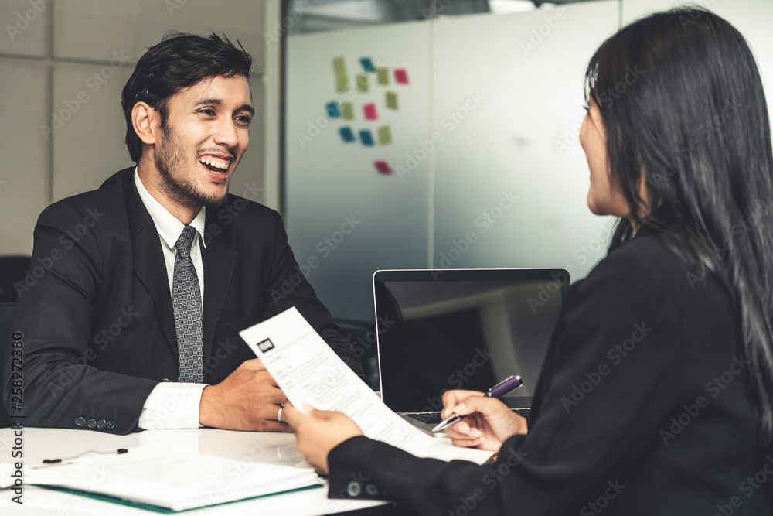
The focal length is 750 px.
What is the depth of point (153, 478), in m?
0.994
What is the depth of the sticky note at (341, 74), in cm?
402.0
